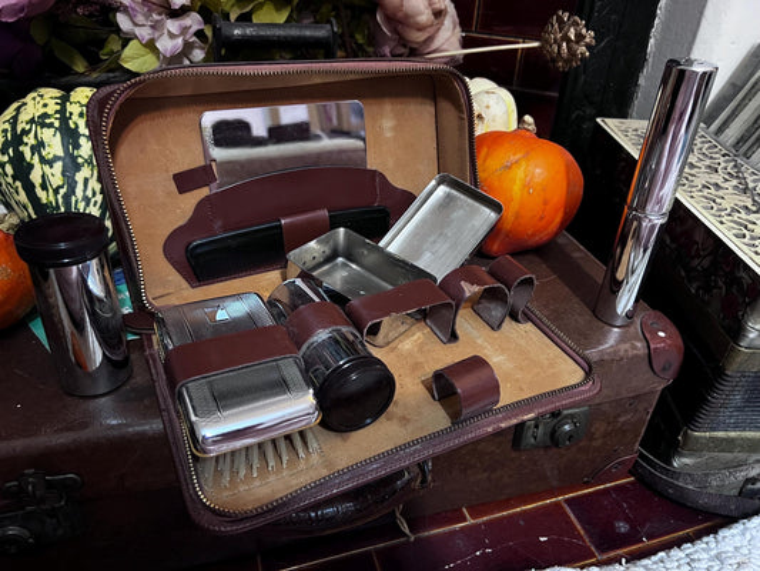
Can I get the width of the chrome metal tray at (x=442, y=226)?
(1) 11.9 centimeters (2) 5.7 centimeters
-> (2)
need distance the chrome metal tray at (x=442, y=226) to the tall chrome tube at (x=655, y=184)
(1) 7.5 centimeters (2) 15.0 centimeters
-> (2)
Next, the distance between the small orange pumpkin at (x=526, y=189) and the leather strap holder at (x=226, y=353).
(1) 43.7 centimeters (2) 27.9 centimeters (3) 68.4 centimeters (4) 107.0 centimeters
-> (2)
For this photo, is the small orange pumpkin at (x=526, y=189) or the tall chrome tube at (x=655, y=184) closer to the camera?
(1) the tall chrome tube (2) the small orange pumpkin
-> (1)
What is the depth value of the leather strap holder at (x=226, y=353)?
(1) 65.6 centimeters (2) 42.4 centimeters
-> (2)
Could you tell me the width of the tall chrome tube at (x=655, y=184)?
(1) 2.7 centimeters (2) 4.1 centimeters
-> (1)
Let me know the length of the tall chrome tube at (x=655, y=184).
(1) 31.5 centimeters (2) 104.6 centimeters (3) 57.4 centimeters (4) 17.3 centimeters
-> (4)
